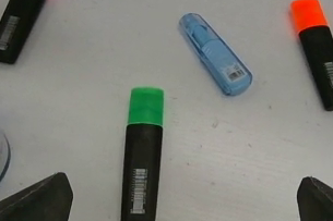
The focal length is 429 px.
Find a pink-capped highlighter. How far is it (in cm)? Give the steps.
Position in the image: (23, 8)
Edges: (8, 3), (37, 17)
Span in pixels = √((37 − 8)² + (17 − 3)²) = 32 px
Real span ≈ 2.7 cm
Depth = focal length × real span / span in pixels = 429 × 2.7 / 32 = 36.2 cm
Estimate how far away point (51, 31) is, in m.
0.366
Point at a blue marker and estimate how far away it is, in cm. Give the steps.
Position in the image: (215, 54)
Edges: (201, 62), (226, 43)
Span in pixels = √((226 − 201)² + (62 − 43)²) = 31 px
Real span ≈ 2.6 cm
Depth = focal length × real span / span in pixels = 429 × 2.6 / 31 = 36.0 cm
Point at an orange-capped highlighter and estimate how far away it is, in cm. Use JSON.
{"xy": [321, 52], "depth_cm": 35.1}
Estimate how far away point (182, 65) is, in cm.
35.7
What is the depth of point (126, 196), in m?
0.300
